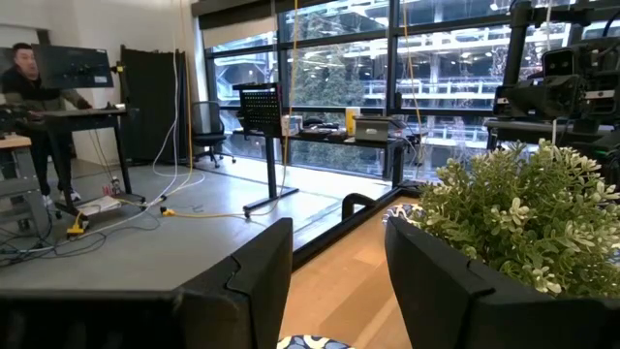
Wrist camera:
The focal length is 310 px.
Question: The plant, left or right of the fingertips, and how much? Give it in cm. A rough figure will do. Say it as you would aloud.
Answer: fifteen centimetres right

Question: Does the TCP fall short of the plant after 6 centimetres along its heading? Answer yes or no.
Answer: yes

